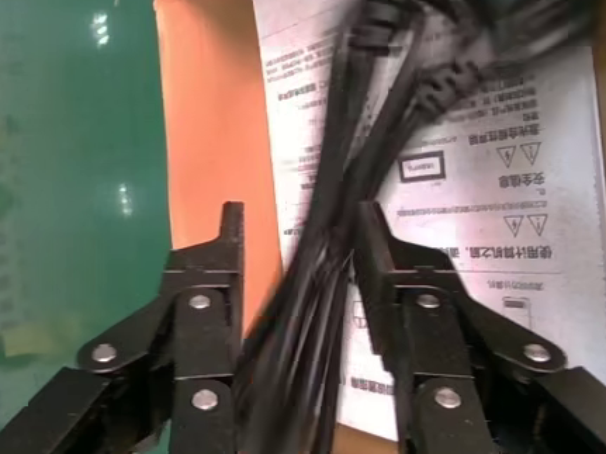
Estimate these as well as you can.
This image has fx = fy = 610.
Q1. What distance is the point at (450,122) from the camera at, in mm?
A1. 221 mm

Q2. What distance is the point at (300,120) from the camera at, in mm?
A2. 285 mm

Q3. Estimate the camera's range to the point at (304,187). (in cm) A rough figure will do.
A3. 29 cm

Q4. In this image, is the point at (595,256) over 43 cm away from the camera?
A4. no

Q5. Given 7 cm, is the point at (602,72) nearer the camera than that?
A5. no

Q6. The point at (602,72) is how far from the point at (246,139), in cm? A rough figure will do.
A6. 17 cm

